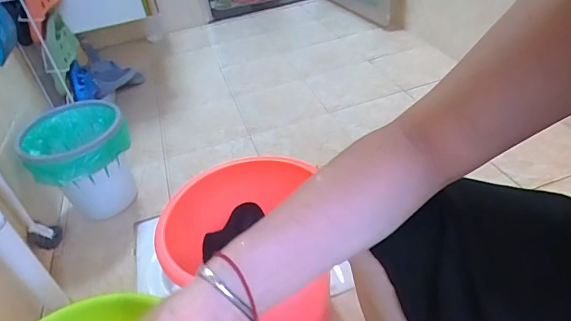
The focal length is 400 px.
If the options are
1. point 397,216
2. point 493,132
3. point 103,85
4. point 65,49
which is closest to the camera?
point 493,132

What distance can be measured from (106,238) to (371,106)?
3.225 feet

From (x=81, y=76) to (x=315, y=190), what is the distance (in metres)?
1.360

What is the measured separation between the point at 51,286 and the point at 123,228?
277mm

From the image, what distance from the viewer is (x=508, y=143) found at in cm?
31.2

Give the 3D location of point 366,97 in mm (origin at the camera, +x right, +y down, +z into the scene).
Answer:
(304, -238, 1515)

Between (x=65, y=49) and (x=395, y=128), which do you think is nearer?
(x=395, y=128)

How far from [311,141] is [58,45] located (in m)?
0.847

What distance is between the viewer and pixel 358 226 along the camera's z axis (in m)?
0.312

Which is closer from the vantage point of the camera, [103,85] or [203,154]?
[203,154]

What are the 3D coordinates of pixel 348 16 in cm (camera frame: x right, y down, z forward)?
(31.4, -71.3, 199.7)

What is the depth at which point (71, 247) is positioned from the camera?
1.057 meters

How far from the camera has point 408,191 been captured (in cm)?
32.8

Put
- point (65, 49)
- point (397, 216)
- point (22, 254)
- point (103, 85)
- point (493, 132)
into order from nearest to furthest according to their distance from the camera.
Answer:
point (493, 132) < point (397, 216) < point (22, 254) < point (65, 49) < point (103, 85)

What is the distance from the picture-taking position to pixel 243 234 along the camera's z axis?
0.290m

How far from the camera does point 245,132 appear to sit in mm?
1370

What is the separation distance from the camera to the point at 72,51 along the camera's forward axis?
128.7 cm

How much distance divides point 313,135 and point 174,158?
0.458 m

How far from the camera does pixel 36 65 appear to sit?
1.264 m

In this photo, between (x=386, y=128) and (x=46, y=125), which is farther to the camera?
(x=46, y=125)

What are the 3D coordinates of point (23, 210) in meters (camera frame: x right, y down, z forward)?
(-0.615, 0.118, 0.950)

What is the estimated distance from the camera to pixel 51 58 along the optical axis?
1265mm

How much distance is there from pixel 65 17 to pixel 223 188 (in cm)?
133.9
